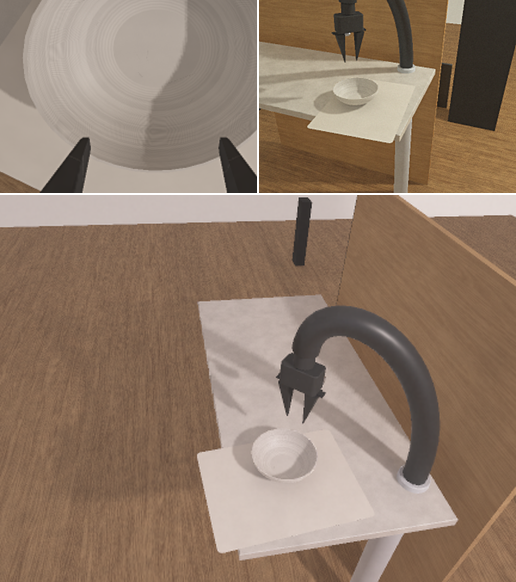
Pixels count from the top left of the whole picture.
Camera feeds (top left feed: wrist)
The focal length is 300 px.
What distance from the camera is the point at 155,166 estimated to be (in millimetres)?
269

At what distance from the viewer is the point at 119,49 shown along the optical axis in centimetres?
25.7

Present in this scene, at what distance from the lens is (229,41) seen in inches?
9.27

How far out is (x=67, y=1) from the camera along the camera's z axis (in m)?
0.208

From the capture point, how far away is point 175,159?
0.270 m

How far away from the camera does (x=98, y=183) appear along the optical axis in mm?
369

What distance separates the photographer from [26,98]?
302 mm
